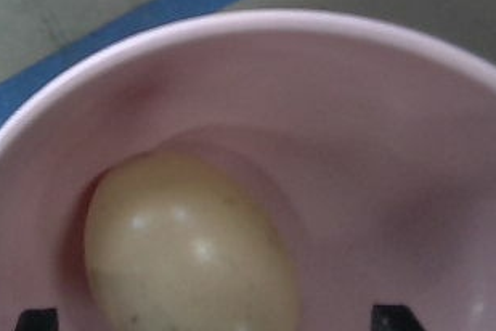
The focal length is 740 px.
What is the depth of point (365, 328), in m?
0.179
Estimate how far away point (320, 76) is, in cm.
15.1
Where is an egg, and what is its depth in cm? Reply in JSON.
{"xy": [190, 270], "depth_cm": 15.7}
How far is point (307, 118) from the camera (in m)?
0.166
